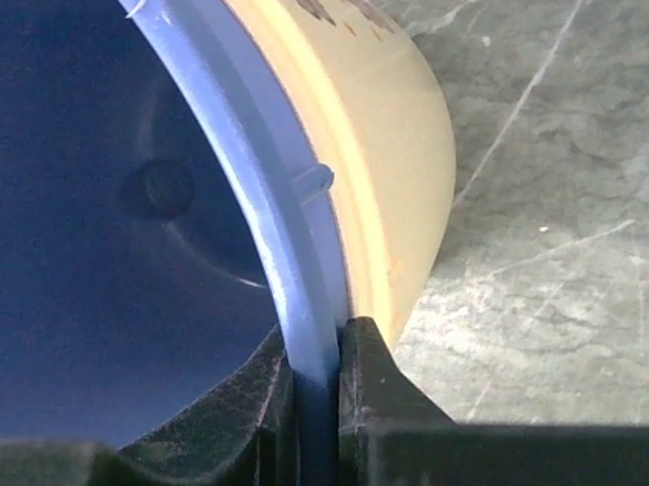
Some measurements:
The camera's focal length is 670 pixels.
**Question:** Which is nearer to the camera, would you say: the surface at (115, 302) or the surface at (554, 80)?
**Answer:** the surface at (115, 302)

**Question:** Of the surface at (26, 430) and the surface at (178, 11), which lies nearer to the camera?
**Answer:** the surface at (178, 11)

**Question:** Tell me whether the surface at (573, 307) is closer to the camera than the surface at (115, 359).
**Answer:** nope

